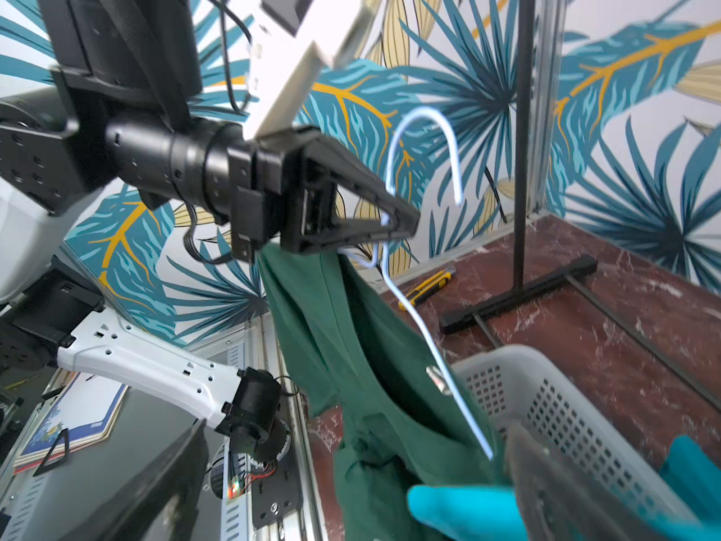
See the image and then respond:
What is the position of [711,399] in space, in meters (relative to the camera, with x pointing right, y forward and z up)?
(0.457, 0.405, -0.157)

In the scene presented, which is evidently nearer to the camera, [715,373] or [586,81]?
[715,373]

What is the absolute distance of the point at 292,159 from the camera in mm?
161

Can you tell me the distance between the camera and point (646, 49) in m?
0.500

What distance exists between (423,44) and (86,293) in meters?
0.642

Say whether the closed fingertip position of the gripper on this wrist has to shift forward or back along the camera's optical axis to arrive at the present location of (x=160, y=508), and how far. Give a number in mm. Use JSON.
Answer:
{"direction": "back", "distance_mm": 22}

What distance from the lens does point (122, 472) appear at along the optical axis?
525 mm

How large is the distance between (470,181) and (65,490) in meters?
0.993

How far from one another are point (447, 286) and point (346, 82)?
43.1cm

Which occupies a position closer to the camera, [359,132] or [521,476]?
[521,476]

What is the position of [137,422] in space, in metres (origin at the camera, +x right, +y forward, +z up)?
(-0.443, 0.598, -0.281)

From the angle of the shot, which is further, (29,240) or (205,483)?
(205,483)

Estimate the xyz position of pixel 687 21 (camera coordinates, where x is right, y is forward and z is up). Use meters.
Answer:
(0.478, 0.446, 0.339)

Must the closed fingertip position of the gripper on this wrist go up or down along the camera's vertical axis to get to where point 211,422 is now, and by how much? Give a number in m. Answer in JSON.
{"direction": "down", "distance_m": 0.133}

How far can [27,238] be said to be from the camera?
0.231 m

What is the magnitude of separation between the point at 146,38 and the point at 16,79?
0.484 meters

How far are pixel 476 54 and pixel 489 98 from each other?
92 millimetres

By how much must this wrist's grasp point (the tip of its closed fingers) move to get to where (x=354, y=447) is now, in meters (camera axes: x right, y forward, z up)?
(-0.006, 0.245, -0.134)

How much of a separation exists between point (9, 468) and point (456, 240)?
1065 mm

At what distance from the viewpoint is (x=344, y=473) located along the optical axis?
324mm

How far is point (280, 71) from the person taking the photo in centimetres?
15.7

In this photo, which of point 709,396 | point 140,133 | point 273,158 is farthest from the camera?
point 709,396

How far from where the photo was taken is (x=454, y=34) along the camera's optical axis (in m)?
0.570

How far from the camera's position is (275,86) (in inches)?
6.24

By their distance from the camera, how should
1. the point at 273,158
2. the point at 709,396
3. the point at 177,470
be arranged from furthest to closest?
the point at 709,396 → the point at 273,158 → the point at 177,470

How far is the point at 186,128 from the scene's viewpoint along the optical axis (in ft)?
0.620

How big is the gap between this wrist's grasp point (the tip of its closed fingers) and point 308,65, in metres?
0.166
